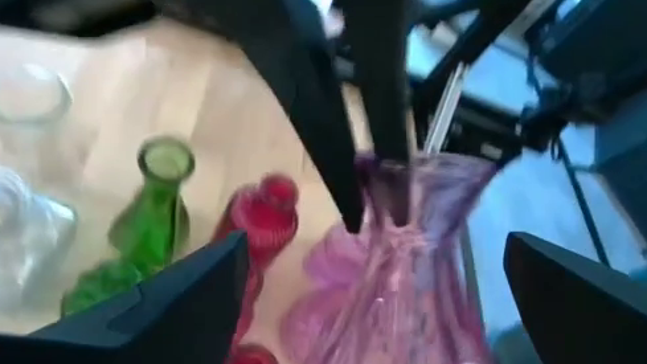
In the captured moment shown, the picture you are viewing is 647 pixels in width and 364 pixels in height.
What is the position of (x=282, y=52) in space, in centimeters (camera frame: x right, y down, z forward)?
(-1.0, -3.2, 10.5)

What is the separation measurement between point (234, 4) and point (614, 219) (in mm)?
2737

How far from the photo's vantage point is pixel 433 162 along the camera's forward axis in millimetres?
116

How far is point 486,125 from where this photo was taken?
74.8 centimetres

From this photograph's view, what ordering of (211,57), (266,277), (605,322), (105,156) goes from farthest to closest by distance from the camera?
(211,57)
(105,156)
(266,277)
(605,322)

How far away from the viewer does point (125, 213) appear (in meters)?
0.34

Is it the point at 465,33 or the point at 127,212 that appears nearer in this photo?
the point at 127,212

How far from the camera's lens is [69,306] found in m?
0.29

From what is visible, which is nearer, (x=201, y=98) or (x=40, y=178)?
(x=40, y=178)

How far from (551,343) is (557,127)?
77.5 centimetres

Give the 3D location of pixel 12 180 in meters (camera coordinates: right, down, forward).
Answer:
(-0.186, -0.001, 0.259)

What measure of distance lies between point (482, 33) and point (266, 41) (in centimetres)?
57.7

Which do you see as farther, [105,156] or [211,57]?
[211,57]

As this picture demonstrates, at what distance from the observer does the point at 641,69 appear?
61.0 centimetres

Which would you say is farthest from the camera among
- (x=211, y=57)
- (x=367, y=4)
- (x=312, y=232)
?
(x=211, y=57)

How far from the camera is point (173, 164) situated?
0.29 metres

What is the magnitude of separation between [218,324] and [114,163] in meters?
0.42

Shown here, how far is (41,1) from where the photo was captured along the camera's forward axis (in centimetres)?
11.3

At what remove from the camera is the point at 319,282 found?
42.8 centimetres

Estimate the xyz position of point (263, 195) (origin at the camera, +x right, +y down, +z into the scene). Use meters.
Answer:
(-0.044, 0.010, 0.320)

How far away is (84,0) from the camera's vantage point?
0.389ft

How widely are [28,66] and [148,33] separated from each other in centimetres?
15.0

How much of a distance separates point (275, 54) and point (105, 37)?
63mm
